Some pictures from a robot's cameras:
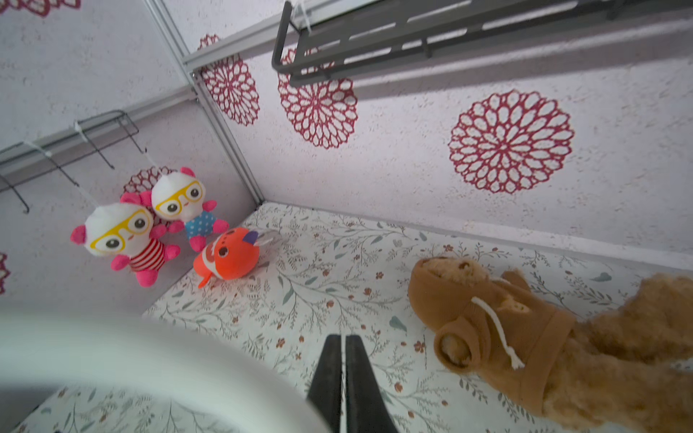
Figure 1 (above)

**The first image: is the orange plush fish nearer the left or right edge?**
left

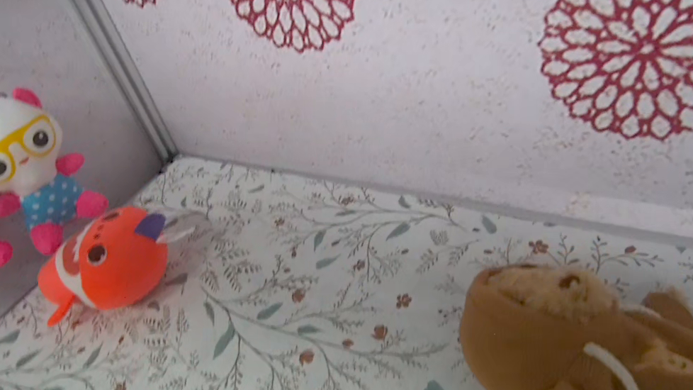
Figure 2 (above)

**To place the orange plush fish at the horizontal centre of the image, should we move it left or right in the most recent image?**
right

